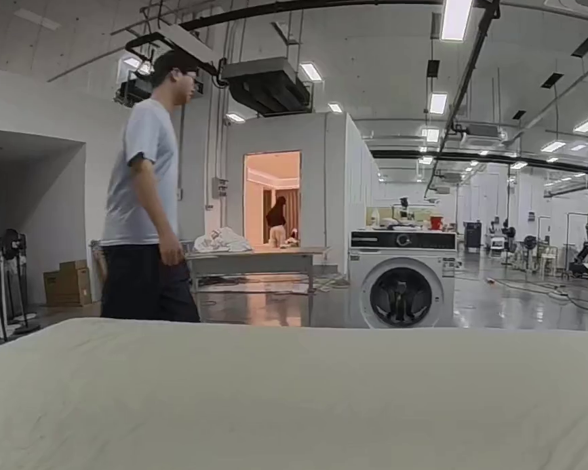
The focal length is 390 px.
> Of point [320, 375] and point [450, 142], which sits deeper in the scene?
Point [450, 142].
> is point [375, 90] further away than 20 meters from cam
No.
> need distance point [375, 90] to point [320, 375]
~9.57 meters.
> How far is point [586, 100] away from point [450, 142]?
~3.45 meters.
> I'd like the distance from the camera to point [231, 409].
~0.56 meters.
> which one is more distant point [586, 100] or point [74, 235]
Point [586, 100].
